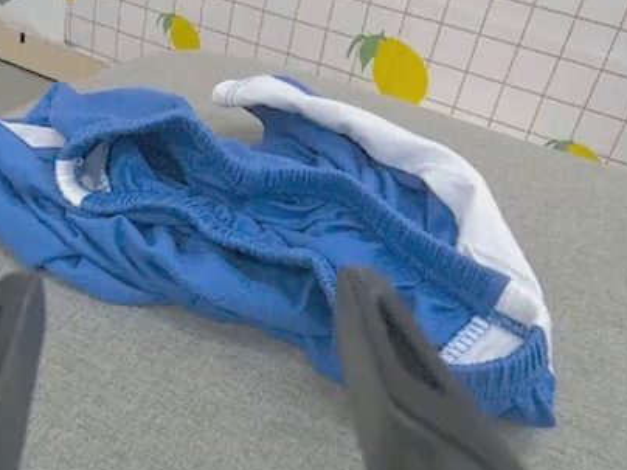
Point (104, 377) sits 26.6cm from the camera.
Point (360, 121) sits 36.2cm from the camera.
Point (138, 318) sits 29.3cm from the camera.
Point (418, 185) sits 34.7cm from the camera.
Point (30, 183) sits 30.9cm from the camera.
